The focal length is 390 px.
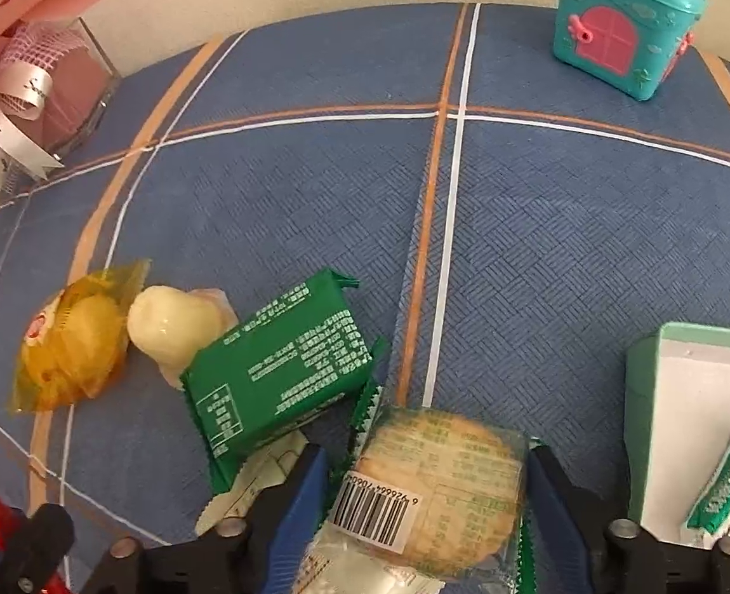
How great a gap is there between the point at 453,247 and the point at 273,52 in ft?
0.727

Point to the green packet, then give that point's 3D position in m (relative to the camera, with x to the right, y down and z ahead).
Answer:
(283, 371), at (-0.027, 0.024, 0.124)

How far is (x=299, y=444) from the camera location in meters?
0.128

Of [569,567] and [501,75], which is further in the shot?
[501,75]

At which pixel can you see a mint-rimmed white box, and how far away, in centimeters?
(645, 409), 9.8 centimeters

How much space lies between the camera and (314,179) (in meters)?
0.182

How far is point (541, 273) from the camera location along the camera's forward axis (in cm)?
14.0

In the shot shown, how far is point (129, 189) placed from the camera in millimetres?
224

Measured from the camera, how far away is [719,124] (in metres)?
0.151

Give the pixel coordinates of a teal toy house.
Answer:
[626, 21]

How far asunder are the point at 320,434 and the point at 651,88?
0.830ft

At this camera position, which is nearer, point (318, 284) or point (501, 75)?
point (318, 284)

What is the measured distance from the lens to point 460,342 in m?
0.138

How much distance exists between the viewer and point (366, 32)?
235 millimetres

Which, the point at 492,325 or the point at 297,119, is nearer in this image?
the point at 492,325

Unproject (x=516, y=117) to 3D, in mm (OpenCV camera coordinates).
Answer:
(72, -94, 173)

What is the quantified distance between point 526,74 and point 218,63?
0.236 meters

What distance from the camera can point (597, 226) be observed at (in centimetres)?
14.2

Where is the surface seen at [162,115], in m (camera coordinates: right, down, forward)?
(-0.162, -0.145, 0.254)

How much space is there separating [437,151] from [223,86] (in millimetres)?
180
